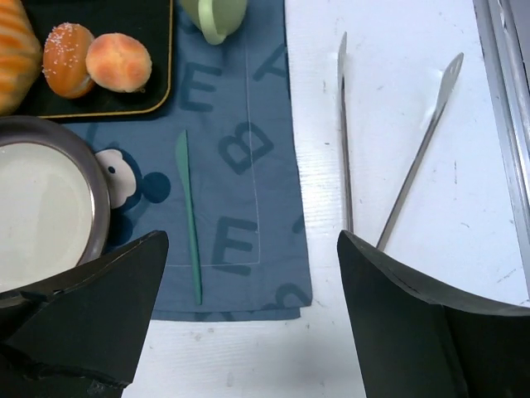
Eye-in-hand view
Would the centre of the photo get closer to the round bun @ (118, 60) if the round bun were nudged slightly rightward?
Yes.
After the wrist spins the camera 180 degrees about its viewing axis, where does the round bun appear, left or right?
Right.
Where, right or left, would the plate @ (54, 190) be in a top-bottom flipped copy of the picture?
Left.
